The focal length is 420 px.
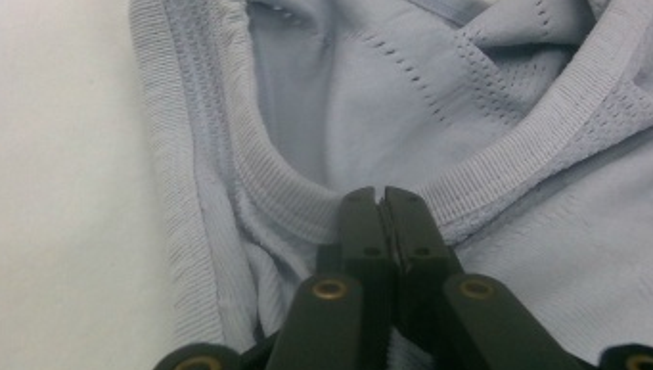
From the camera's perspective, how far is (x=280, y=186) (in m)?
0.108

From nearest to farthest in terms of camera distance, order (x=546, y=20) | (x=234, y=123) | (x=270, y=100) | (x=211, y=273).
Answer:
1. (x=211, y=273)
2. (x=234, y=123)
3. (x=270, y=100)
4. (x=546, y=20)

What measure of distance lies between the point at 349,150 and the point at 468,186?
38mm

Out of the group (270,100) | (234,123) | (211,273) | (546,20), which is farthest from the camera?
(546,20)

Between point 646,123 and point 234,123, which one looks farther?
point 646,123

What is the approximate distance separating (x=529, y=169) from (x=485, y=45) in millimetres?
64

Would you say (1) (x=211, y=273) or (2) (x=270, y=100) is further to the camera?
(2) (x=270, y=100)

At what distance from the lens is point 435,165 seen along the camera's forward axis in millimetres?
143

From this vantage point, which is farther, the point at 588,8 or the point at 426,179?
the point at 588,8

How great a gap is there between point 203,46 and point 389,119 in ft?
0.211

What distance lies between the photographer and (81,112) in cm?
13.7

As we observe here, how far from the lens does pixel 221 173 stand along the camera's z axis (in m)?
0.118

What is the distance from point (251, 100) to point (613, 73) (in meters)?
0.116

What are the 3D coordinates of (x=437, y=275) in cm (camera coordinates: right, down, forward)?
(2.1, 1.7, 7.7)

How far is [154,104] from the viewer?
4.75 inches

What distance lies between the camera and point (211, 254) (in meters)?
0.101

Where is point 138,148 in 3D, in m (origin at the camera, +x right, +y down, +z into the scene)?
(-0.061, -0.012, 0.137)

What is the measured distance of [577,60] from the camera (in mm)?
137

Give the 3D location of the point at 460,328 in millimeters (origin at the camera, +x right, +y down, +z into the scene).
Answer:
(20, 22, 62)

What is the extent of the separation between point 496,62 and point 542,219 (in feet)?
0.216

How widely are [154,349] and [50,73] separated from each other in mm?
95

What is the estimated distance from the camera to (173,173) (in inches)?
4.37

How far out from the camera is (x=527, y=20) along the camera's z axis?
0.162m
